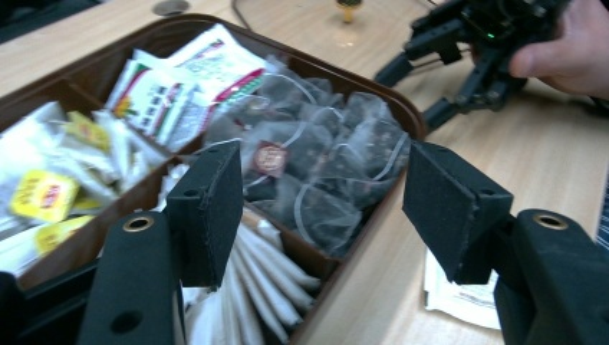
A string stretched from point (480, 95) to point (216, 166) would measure 0.227 meters.
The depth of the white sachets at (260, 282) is 0.148 meters.
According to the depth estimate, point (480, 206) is 0.074 meters from the camera.
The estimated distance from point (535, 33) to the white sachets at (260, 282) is 0.254 meters.
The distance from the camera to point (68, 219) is 0.190 meters.
